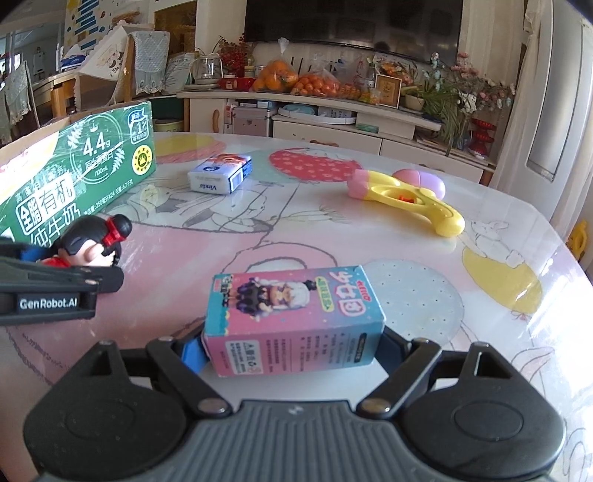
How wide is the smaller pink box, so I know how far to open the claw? Just about 4.4 centimeters.
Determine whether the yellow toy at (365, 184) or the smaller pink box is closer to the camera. The smaller pink box sits closer.
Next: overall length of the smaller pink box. Best guess, 7.0 centimeters.
